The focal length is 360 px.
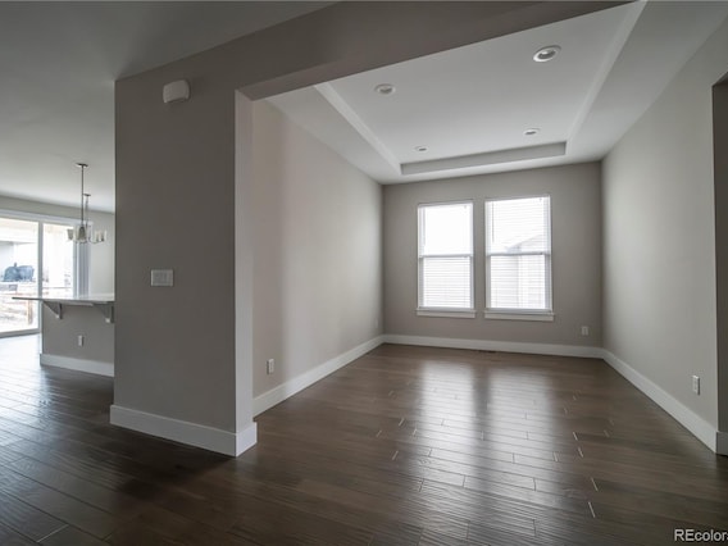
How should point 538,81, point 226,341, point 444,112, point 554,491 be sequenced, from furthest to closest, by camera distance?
point 444,112 → point 538,81 → point 226,341 → point 554,491

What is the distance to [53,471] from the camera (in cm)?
205

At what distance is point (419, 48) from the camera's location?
2.02 meters

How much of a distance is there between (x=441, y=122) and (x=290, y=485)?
3743mm

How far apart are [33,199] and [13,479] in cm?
743

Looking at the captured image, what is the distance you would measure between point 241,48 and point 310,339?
9.02 feet

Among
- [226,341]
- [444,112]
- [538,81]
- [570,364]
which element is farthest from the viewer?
[570,364]

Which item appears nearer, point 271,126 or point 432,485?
point 432,485

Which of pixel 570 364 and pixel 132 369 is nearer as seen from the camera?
pixel 132 369

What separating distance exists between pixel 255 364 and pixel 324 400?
30.2 inches

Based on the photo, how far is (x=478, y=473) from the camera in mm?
2121

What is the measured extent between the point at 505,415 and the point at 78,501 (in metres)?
2.92

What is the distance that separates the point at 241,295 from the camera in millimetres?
2360

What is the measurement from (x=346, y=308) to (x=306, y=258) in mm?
1210

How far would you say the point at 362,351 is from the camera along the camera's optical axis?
5.26m

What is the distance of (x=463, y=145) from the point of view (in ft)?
15.7

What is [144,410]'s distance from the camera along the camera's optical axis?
2.60 m

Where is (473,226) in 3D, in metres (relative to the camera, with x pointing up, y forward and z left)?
(0.74, 5.71, -1.71)

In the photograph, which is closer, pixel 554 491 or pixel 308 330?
pixel 554 491

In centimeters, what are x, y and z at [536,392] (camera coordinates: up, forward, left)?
(-118, 360, -169)

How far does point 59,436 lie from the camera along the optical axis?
2.51m

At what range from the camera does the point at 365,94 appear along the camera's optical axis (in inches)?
131

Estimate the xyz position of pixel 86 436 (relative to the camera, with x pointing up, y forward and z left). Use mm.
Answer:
(-1203, 2519, 2046)
